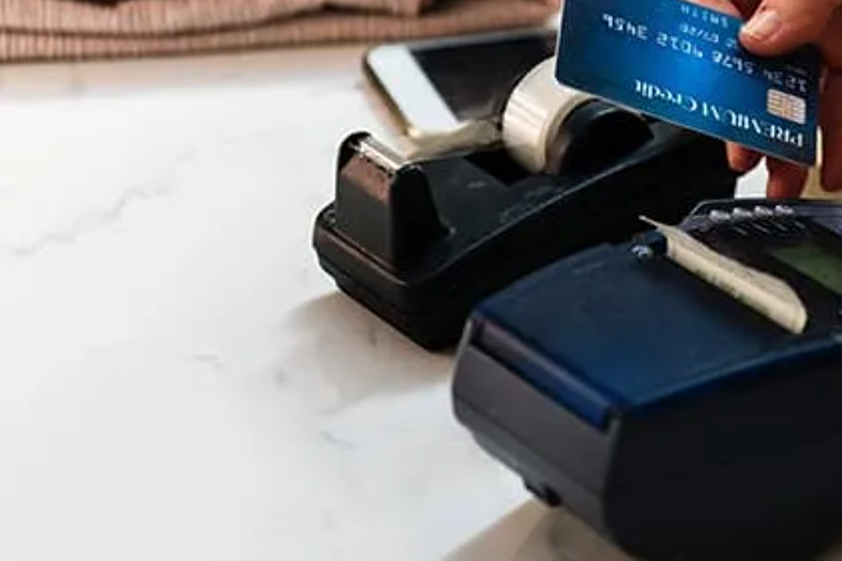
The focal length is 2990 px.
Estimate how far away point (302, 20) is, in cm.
112.7
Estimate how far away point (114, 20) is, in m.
1.09
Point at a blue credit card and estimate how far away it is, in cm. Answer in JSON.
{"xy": [685, 66], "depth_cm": 96.1}
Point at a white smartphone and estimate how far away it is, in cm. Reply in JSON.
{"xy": [453, 76], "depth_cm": 108.1}
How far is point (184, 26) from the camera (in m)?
1.11
